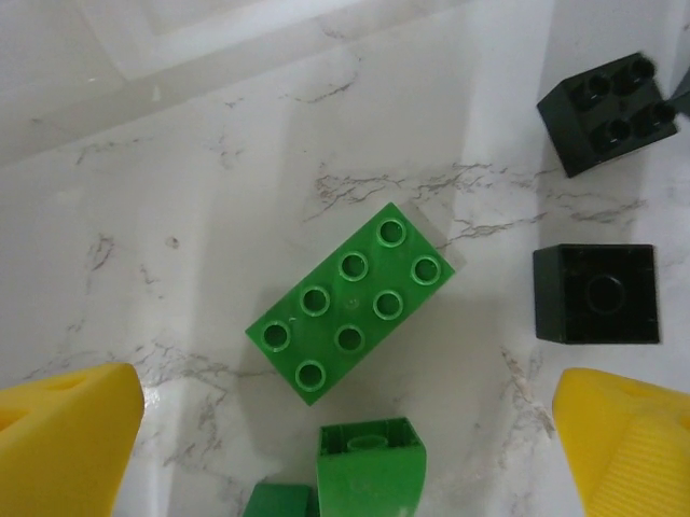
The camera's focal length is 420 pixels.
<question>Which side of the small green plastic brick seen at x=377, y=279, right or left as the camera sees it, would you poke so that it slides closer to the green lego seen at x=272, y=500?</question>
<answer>right</answer>
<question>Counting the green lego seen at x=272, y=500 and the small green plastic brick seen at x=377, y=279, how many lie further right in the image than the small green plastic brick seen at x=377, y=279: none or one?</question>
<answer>none</answer>
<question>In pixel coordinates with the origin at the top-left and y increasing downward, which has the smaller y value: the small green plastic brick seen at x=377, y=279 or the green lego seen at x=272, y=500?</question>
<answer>the small green plastic brick</answer>
